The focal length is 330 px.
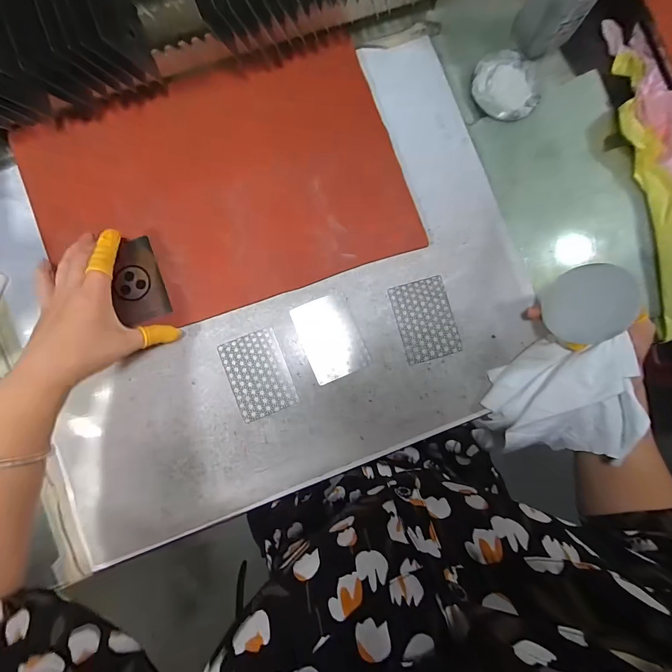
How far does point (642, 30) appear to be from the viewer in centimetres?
39.5

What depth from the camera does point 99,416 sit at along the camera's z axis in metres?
0.344

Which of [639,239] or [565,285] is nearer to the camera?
[565,285]

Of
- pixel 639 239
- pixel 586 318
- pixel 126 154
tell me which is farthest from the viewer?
pixel 639 239

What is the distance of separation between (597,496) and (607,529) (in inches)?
1.96

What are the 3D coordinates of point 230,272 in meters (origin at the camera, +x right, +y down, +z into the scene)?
(-0.114, -0.069, 0.355)

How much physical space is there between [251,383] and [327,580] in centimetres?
19.6

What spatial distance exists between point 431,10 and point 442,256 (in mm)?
298

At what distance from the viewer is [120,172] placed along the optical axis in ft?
1.155

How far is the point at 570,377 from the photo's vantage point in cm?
31.3

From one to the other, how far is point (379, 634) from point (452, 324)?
0.906 ft

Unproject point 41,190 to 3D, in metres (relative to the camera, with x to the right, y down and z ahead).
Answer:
(-0.312, -0.153, 0.347)

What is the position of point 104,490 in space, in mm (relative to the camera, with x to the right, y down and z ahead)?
(-238, 159, 336)

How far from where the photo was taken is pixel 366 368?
0.355 m

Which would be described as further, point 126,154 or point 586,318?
point 126,154

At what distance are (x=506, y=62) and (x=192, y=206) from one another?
1.339ft

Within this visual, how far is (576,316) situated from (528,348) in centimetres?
5.6

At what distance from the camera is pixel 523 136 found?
0.386 metres

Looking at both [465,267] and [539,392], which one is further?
[465,267]

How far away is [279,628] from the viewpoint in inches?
7.47

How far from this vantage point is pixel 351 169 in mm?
358

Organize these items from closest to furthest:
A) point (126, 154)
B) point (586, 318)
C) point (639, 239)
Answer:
point (586, 318), point (126, 154), point (639, 239)

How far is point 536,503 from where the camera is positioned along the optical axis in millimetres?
493
